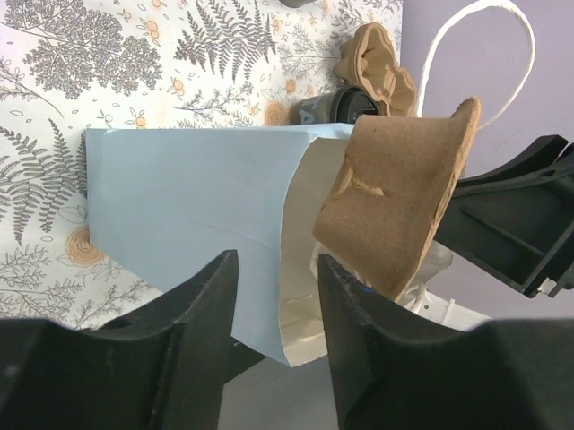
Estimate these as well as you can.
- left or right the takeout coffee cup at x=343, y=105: right
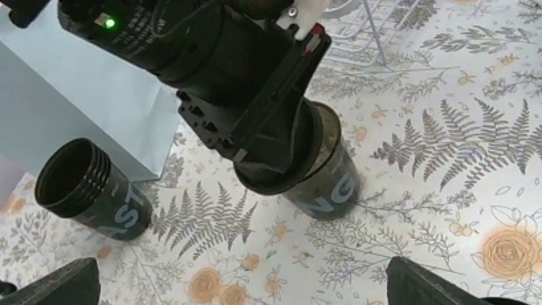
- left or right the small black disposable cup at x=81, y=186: left
